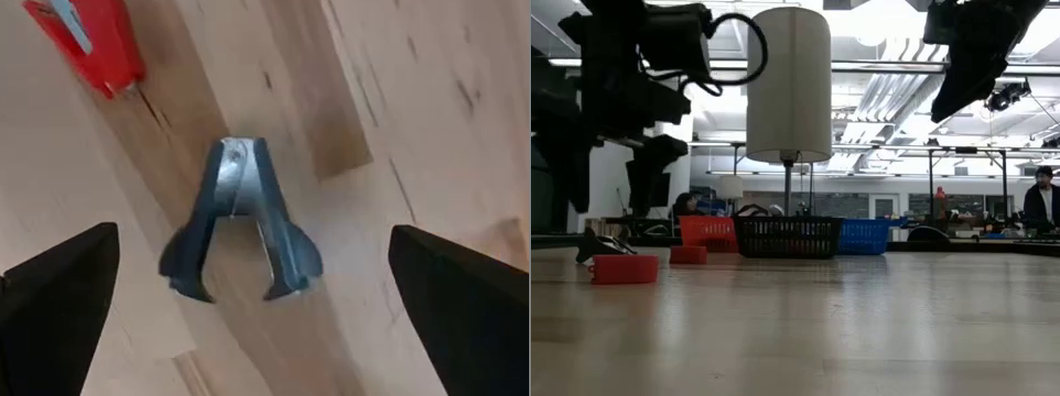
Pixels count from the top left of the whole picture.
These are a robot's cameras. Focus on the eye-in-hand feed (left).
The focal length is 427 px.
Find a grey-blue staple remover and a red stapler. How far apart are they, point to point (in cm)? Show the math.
Grey-blue staple remover: at (234, 180), depth ≈ 14.2 cm
Red stapler: at (88, 24), depth ≈ 13.2 cm
Offset across the image ≈ 6.7 cm
Depth offset = 14.2 − 13.2 = 1.0 cm
Total distance = √(offset across the image² + depth offset²) = √(6.7² + 1.0²) = 6.8 cm
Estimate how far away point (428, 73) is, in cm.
14.8
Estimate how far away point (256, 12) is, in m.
0.144
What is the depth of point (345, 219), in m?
0.159
